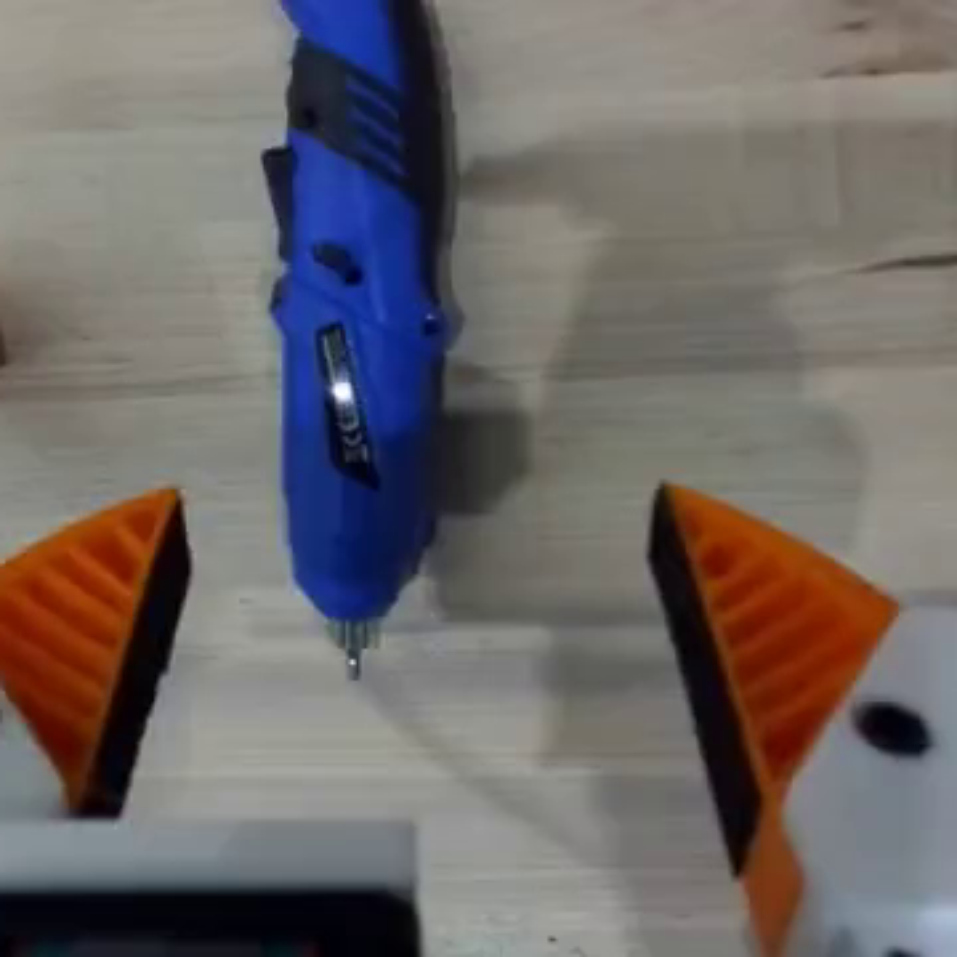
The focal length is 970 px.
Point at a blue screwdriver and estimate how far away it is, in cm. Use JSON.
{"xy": [354, 174], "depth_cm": 28.7}
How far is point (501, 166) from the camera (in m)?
0.319
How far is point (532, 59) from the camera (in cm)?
31.3
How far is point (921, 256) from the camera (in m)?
0.314
